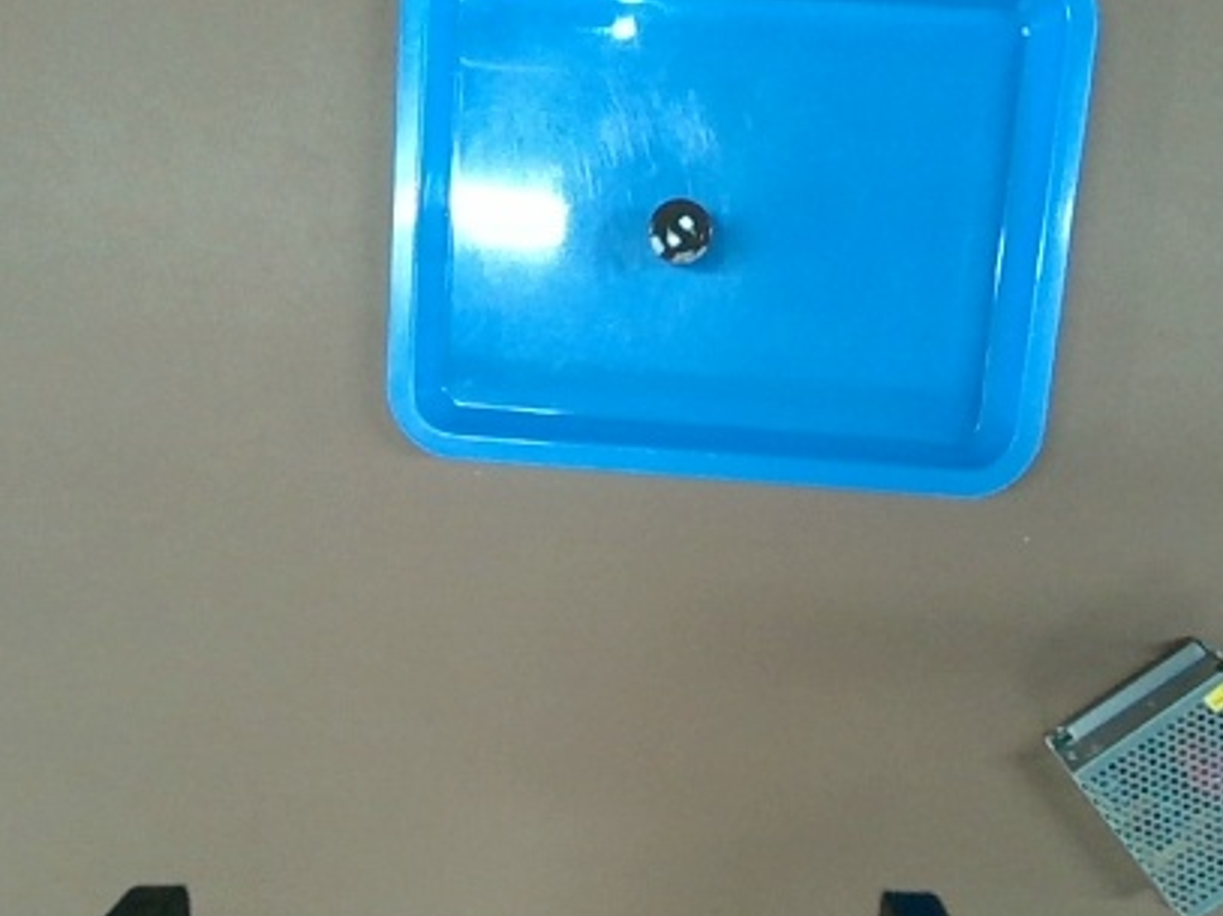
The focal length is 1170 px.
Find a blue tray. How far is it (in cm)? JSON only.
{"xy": [860, 97], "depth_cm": 58.7}
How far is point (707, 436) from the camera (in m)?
0.615
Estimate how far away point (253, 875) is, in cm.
68.4
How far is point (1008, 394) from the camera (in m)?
0.594
